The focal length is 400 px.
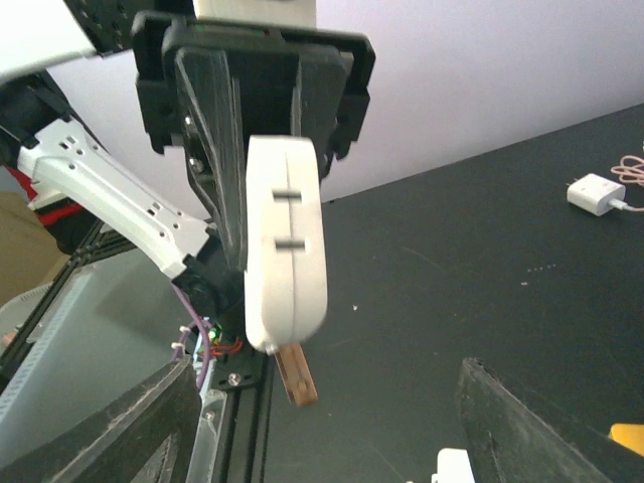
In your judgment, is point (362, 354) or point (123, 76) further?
point (123, 76)

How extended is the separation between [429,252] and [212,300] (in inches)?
11.36

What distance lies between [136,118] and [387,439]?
64.2 cm

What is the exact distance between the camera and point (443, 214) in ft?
1.892

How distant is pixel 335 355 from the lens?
0.468 meters

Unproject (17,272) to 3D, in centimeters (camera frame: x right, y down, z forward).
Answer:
(-205.2, 20.1, 266.1)

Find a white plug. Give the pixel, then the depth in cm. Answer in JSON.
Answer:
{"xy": [594, 194], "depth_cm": 46.4}

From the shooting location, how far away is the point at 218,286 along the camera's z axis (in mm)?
451

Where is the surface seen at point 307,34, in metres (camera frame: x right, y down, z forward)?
(-0.005, -0.090, 0.169)

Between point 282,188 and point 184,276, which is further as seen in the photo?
point 184,276

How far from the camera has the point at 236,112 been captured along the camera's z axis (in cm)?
14.2

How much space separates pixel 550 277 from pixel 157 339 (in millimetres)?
547

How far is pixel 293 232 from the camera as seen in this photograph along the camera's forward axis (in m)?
0.095

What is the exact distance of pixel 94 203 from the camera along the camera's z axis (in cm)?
40.8

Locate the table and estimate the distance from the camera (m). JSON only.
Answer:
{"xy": [483, 262], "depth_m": 0.487}

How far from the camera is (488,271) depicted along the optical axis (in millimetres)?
474

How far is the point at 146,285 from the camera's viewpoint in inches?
28.82

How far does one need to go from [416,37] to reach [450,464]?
0.571m

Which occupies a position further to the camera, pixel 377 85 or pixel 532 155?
pixel 377 85
